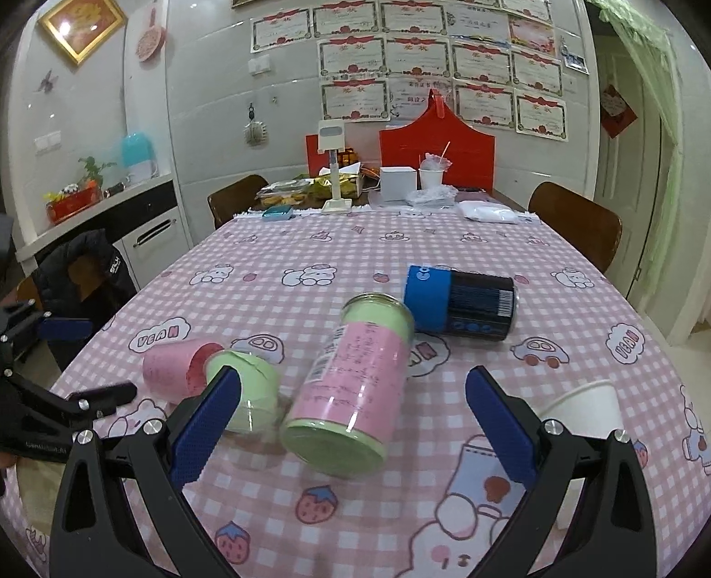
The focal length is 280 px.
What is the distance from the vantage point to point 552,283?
0.35 m

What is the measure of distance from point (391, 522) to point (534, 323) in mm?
264

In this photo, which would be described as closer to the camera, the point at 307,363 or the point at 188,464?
the point at 188,464

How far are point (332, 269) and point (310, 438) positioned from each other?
0.992 ft

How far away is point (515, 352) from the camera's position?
0.816ft

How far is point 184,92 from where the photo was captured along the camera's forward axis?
3.114 ft

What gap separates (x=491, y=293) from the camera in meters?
0.24

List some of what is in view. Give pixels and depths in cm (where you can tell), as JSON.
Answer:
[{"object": "white paper cup", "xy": [585, 407]}, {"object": "worktop", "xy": [306, 276], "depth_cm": 40.6}]

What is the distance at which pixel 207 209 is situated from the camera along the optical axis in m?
1.29

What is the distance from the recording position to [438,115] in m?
0.77

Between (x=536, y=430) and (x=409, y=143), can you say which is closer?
(x=536, y=430)

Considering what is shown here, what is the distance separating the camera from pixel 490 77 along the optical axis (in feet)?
2.67

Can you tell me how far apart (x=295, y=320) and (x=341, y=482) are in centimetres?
19.6

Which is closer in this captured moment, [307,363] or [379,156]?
[307,363]

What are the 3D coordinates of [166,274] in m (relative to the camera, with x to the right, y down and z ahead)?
(-0.356, -0.027, 0.444)

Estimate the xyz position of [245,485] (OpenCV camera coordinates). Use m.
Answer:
(-0.078, 0.140, 0.154)

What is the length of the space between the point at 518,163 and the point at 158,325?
4.390 feet

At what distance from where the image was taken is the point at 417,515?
13.4 centimetres
